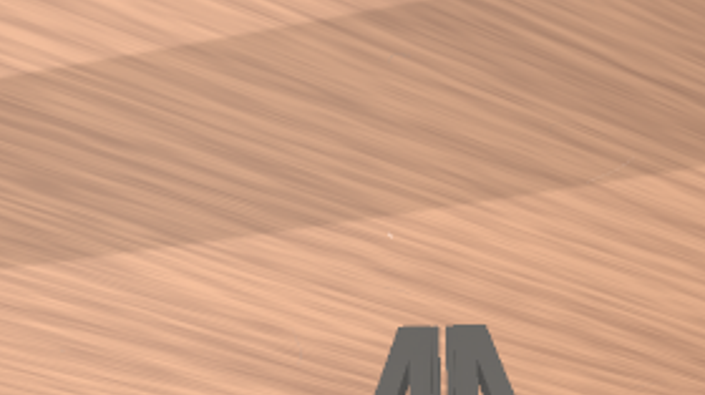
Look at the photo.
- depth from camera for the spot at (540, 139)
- approx. 262 mm
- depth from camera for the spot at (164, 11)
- approx. 242 mm
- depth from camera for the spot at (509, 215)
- approx. 281 mm
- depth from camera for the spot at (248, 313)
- approx. 314 mm
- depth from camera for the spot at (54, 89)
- approx. 259 mm
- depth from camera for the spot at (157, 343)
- approx. 325 mm
